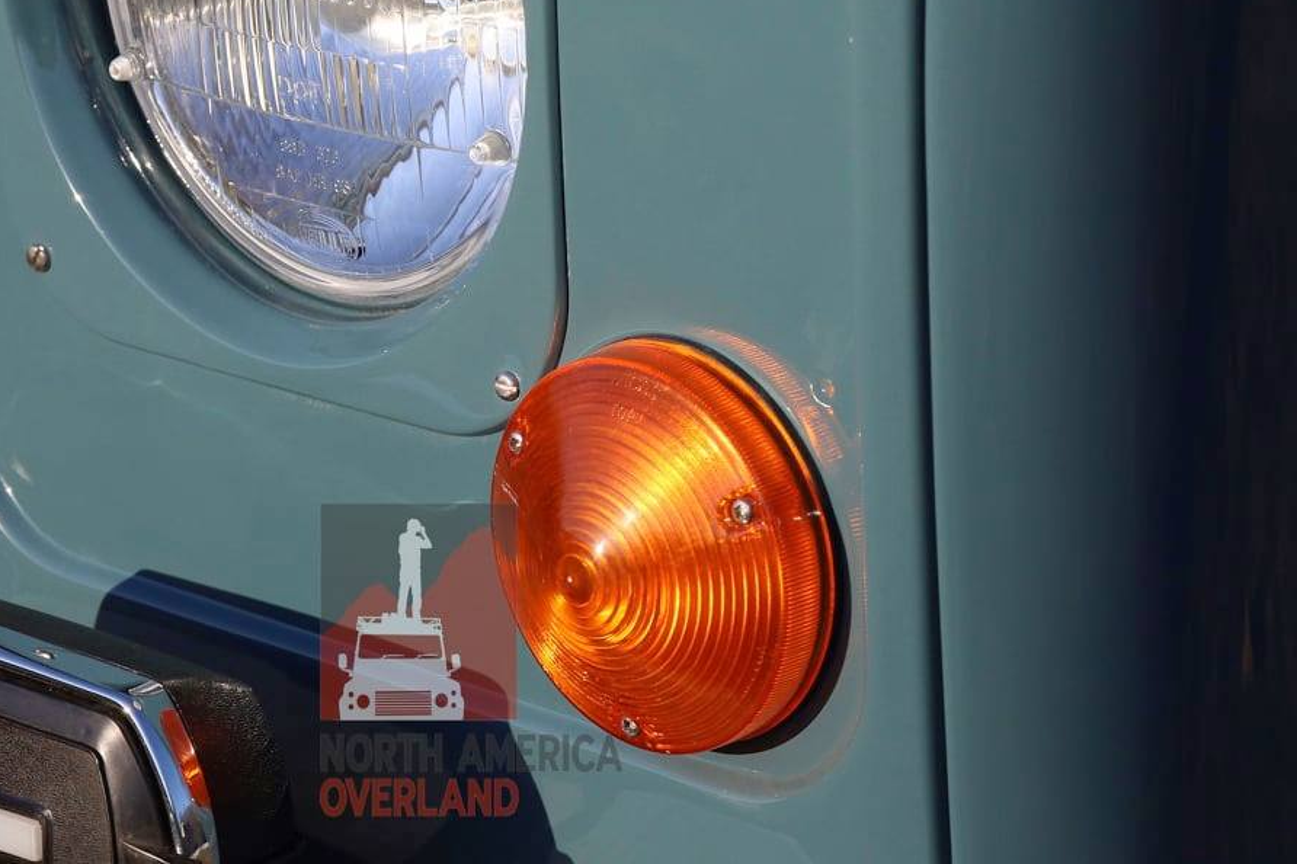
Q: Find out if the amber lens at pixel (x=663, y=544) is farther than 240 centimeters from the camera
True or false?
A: false
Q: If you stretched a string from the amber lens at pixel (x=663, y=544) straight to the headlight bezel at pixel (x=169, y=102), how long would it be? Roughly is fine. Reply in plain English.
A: I'd say 19 centimeters.
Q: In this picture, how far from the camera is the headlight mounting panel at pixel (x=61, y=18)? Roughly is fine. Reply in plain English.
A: 109 centimeters, roughly.
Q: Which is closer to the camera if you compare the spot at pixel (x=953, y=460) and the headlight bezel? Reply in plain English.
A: The closer one is the spot at pixel (x=953, y=460).
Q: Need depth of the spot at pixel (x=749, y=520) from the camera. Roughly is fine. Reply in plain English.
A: About 96 centimeters.
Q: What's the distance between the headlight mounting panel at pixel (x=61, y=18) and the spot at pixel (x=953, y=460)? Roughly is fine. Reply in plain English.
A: I get 29 centimeters.
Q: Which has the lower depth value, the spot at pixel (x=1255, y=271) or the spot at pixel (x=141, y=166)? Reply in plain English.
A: The closer one is the spot at pixel (x=1255, y=271).
